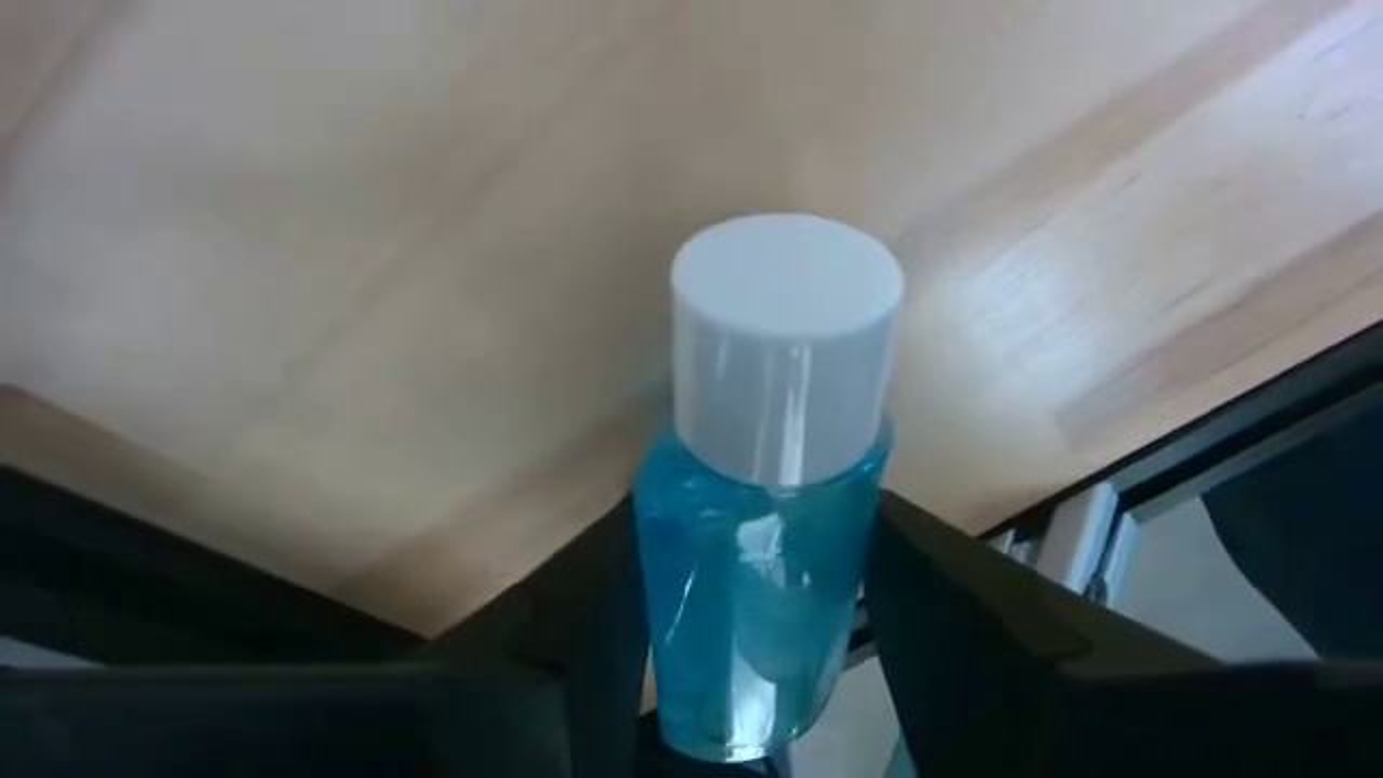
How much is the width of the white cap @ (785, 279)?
0.022 m.
